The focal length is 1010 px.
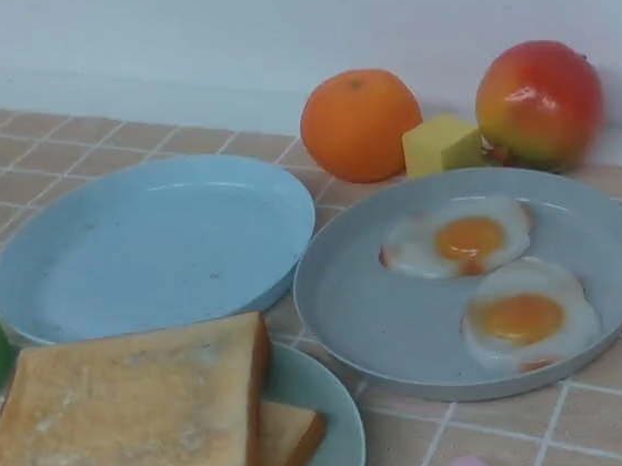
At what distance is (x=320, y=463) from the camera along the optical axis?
17.64 inches

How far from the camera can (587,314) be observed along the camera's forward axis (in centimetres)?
48.7

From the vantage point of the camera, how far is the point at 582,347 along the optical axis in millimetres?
465

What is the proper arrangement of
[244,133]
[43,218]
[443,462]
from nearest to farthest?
[443,462], [43,218], [244,133]

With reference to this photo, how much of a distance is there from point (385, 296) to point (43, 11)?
422 millimetres

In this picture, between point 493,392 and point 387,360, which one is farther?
point 387,360

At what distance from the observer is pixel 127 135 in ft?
2.433

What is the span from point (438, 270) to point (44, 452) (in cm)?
22.4

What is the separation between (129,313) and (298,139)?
0.194 metres

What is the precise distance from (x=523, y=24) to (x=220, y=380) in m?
0.326

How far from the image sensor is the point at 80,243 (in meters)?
0.626

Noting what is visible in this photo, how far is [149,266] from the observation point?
23.46 inches

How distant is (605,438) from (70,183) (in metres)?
0.416

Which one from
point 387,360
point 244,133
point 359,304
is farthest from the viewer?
point 244,133

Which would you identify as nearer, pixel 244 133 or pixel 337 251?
pixel 337 251

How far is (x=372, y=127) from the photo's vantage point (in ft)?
1.993

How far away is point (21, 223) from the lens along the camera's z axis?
26.45 inches

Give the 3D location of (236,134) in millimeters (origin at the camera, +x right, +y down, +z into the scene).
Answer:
(-52, -68, 714)

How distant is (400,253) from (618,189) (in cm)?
14.0

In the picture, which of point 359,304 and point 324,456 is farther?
point 359,304

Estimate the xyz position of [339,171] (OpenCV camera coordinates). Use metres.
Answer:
(0.018, -0.038, 0.630)

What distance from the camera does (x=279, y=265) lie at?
0.572m

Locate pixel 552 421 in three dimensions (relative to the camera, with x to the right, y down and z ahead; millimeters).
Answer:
(109, 85, 444)
